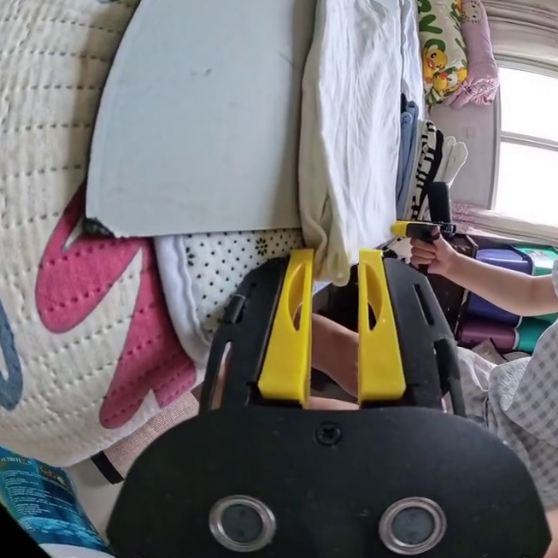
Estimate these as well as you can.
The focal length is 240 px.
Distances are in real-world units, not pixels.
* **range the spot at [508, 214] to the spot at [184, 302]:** 232.0 cm
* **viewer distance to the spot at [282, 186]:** 16.1 cm
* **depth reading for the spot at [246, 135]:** 12.3 cm
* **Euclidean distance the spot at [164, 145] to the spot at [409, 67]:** 84.9 cm
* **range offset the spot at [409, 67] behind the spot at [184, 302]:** 36.6 cm
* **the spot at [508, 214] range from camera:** 131.7 cm
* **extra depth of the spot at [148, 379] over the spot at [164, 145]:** 2.4 cm
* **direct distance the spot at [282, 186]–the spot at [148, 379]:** 14.5 cm
